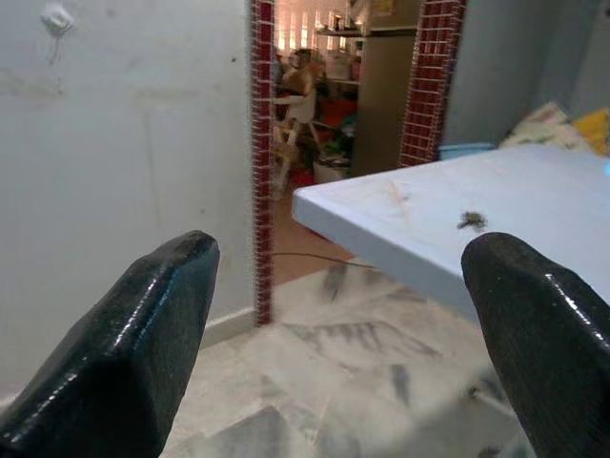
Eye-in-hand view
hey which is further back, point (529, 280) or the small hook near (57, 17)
the small hook near (57, 17)

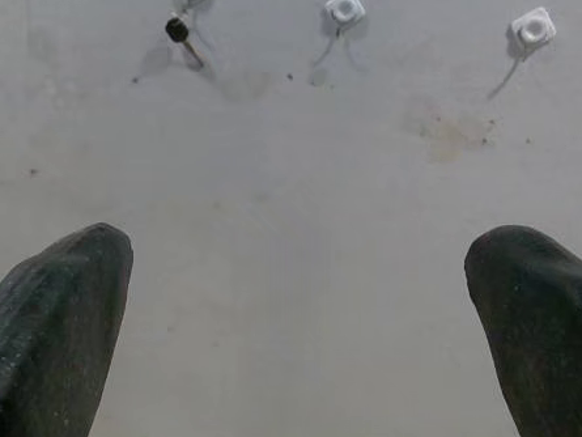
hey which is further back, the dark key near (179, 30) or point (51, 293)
the dark key near (179, 30)

